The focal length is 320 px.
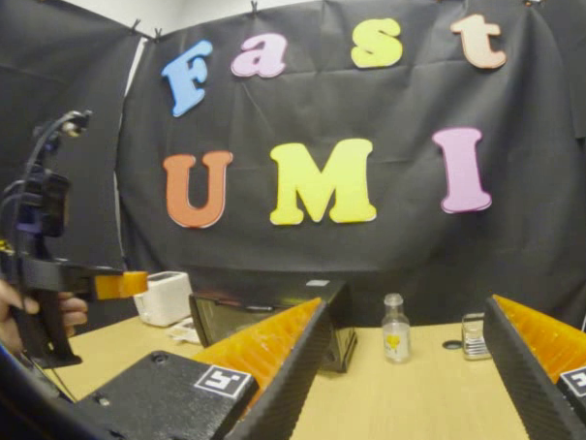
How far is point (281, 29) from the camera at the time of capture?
1.011 meters

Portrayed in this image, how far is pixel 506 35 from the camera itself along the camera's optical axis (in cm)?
73.2

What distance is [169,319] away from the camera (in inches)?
37.16

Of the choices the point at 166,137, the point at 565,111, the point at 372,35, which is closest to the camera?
the point at 565,111

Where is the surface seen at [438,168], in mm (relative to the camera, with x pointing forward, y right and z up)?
(872, 446, 180)

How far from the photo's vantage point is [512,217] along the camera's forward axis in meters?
0.801

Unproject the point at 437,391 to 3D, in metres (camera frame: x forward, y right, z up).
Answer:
(0.485, 0.241, -0.401)

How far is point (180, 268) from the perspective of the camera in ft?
3.766

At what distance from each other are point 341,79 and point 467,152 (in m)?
0.514

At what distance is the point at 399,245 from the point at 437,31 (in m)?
0.884

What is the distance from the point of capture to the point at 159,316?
92.2cm

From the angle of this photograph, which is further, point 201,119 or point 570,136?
point 201,119

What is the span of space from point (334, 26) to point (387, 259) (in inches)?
38.41

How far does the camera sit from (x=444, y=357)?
62.0 centimetres

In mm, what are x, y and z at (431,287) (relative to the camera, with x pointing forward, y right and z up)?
(911, 428, -259)

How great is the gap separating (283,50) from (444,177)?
787 millimetres

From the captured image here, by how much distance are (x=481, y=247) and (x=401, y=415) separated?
2.194ft

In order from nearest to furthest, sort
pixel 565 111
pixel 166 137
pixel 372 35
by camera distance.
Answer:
pixel 565 111
pixel 372 35
pixel 166 137

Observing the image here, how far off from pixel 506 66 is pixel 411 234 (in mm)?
748

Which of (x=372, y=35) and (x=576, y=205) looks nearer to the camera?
(x=576, y=205)

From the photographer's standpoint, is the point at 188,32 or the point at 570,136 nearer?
the point at 570,136

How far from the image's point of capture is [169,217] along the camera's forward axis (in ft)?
3.746

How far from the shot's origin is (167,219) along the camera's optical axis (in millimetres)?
1149
